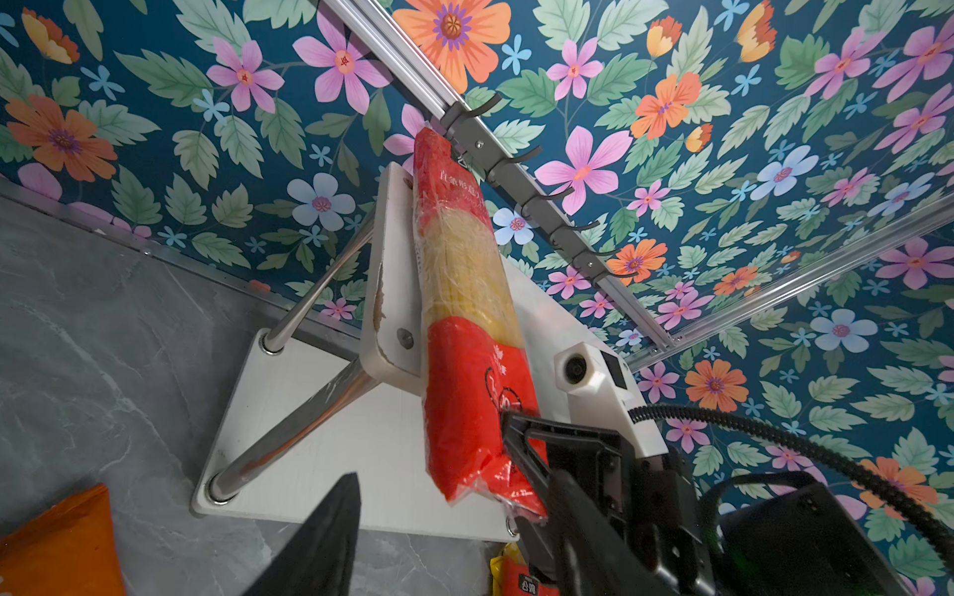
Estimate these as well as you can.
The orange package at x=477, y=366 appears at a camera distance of sixteen centimetres.
